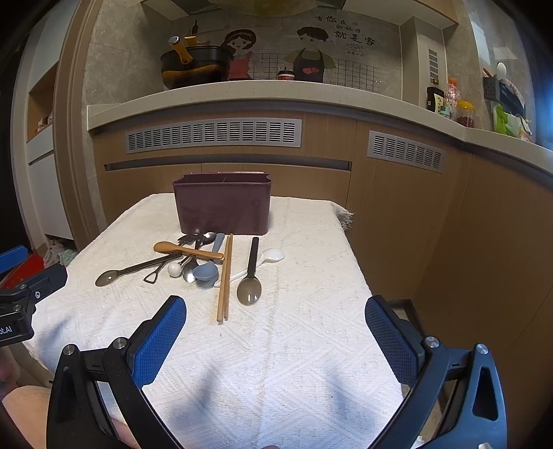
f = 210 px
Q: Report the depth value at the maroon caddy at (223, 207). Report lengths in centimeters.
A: 38.0 centimeters
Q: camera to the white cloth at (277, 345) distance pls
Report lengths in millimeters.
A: 205 millimeters
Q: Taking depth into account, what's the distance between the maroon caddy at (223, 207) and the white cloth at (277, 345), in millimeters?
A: 261 millimeters
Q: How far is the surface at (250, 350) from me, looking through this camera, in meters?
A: 0.198 meters
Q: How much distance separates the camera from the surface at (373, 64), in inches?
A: 30.9 inches
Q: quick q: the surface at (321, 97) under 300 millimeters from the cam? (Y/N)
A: N
